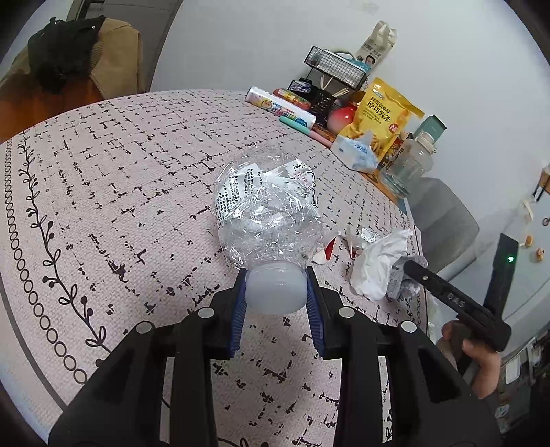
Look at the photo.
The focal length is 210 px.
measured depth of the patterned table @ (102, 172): 16.2 cm
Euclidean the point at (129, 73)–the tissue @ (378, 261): 69.8 cm
